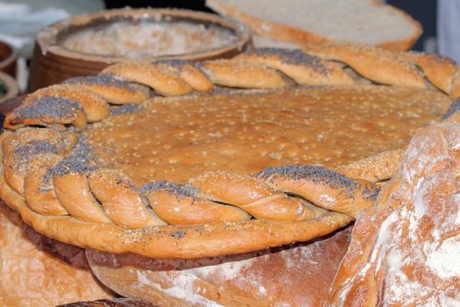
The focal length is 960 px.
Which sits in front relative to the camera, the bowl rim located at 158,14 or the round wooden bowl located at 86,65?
the round wooden bowl
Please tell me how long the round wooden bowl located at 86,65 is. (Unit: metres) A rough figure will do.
about 0.21m
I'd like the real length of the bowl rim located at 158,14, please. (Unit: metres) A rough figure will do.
about 0.21m
